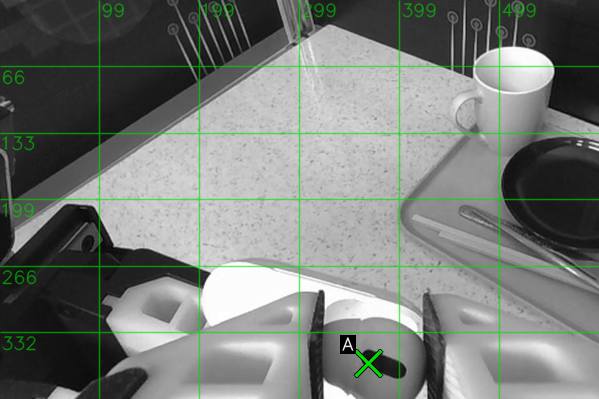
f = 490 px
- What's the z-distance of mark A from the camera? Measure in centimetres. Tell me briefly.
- Depth: 8.5 cm.
